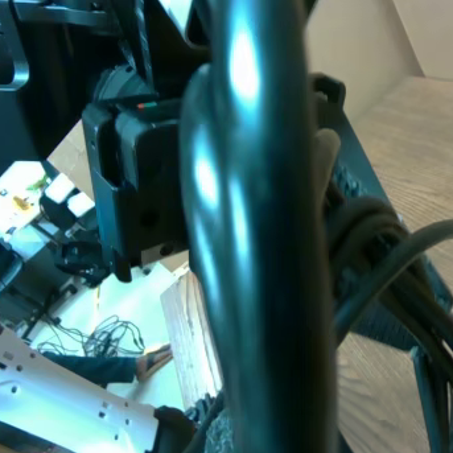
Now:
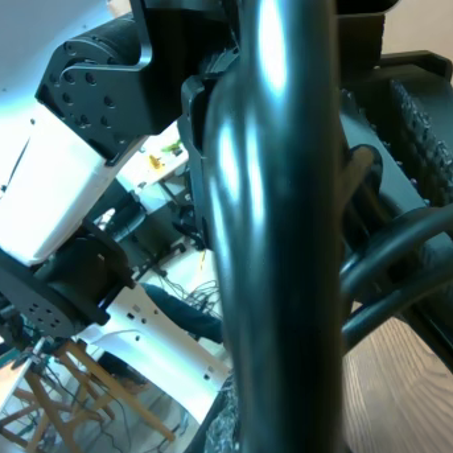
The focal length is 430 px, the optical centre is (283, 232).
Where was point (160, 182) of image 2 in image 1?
[32, 224]
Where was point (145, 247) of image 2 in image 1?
[29, 297]
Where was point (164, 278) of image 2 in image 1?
[57, 325]
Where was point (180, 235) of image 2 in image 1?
[68, 276]
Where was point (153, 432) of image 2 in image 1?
out of view
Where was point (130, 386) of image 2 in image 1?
out of view
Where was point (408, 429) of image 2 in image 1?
hidden
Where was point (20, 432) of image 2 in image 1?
out of view
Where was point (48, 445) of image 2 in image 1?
out of view
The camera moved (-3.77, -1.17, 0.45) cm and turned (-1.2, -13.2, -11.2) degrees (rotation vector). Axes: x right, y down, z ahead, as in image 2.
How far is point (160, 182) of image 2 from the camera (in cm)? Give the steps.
Same point in image 1: (32, 224)
Lens distortion: small
With the camera's turn undone = (32, 224) rotated by (1.2, 13.2, 11.2) degrees = (156, 181)
Disparity in x = 156 - 160 = -4 px, too small to triangulate
Estimated depth ≈ 388.8 cm
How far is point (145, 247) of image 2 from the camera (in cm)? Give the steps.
Same point in image 1: (29, 297)
Lens distortion: small
With the camera's turn undone = (29, 297) rotated by (1.2, 13.2, 11.2) degrees = (142, 245)
Disparity in x = 142 - 145 = -3 px, too small to triangulate
Estimated depth ≈ 403.0 cm
